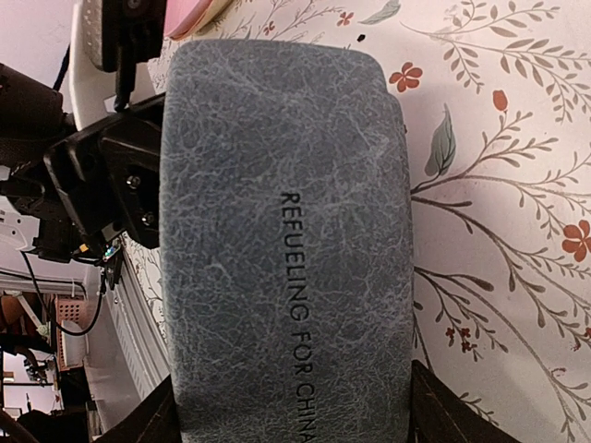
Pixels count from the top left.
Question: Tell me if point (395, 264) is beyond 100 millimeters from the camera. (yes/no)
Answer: no

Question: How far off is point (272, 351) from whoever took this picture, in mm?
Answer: 72 millimeters

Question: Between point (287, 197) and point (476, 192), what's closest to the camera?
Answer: point (287, 197)

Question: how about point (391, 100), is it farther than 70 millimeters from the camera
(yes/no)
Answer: yes

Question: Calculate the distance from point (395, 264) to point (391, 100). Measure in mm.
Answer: 47 millimeters

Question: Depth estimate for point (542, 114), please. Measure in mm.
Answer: 89 millimeters

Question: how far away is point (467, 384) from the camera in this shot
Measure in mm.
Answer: 98 millimeters

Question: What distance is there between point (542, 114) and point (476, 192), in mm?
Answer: 42 millimeters

